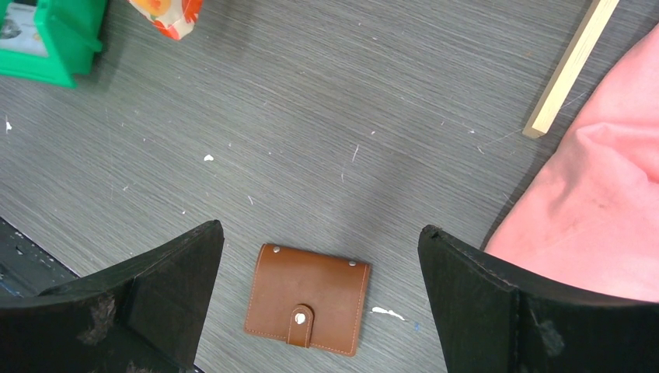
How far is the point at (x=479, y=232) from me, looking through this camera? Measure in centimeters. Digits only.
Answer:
29.0
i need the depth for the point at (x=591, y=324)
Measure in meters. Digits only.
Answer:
0.053
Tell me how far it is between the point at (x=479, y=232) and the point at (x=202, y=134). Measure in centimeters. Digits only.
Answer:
28.7
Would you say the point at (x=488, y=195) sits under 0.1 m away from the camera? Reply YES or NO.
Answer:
NO
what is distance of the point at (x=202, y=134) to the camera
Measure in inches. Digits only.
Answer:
13.9
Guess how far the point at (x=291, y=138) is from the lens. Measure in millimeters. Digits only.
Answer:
332
